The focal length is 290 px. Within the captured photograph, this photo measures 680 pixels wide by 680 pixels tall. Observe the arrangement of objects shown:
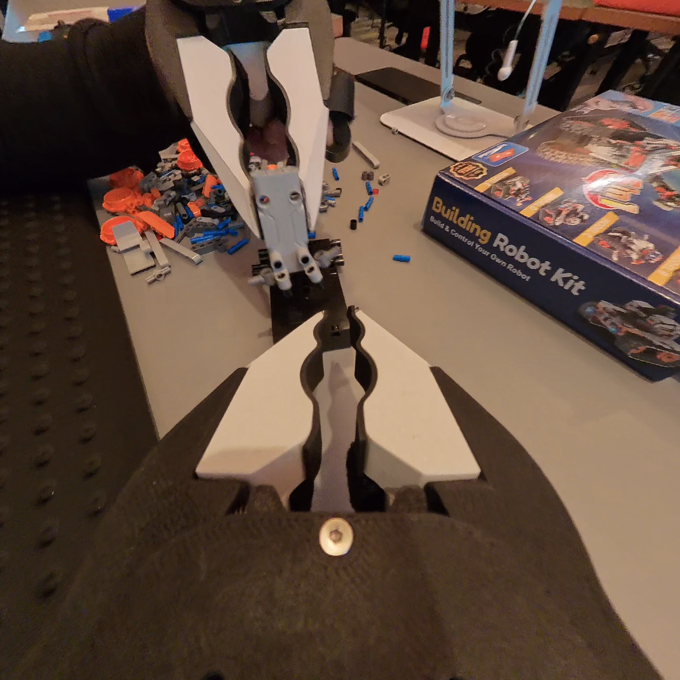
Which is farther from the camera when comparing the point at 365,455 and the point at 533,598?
the point at 365,455

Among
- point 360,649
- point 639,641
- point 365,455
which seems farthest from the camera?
point 639,641

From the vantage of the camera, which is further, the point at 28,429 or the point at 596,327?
the point at 596,327

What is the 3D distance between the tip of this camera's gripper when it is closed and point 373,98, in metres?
0.55

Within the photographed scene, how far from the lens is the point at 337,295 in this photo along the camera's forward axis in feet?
0.71

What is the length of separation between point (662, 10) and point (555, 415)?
67.51 inches

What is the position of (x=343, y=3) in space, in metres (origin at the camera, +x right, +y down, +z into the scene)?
(0.023, -2.565, 2.176)

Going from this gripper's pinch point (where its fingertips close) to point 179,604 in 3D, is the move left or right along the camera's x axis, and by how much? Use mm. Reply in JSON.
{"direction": "left", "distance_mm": 24}

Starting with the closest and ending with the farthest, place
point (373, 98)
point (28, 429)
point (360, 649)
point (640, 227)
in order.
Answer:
1. point (360, 649)
2. point (28, 429)
3. point (640, 227)
4. point (373, 98)

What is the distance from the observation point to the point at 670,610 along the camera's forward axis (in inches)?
5.38

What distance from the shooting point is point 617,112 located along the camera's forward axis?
313 mm

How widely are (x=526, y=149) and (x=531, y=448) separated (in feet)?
0.88

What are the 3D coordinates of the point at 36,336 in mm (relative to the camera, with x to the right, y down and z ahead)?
(-223, -2, 210)

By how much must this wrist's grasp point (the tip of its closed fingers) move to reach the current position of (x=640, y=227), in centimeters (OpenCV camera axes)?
(21.3, -6.5, 5.1)

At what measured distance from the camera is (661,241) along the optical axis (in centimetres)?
19.4

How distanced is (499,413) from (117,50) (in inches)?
16.24

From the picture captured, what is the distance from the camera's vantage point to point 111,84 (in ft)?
0.81

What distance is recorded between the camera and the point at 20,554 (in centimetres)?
13.8

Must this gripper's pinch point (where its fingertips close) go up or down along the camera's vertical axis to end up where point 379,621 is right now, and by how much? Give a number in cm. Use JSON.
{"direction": "down", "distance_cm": 5.5}

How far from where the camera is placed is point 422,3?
1.74 m

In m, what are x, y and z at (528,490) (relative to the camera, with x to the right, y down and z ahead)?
(0.040, 0.032, 0.061)

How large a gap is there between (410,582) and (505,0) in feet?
6.90

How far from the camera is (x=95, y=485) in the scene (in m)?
0.15

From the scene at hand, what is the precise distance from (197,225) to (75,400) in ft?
0.67

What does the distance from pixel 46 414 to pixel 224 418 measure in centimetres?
18.3

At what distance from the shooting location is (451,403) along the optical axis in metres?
0.08

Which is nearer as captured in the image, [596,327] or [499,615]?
[499,615]
